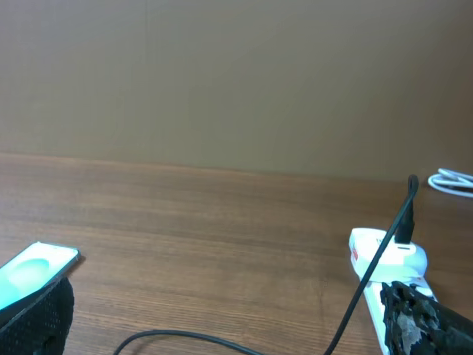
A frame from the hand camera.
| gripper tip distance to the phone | 351 mm |
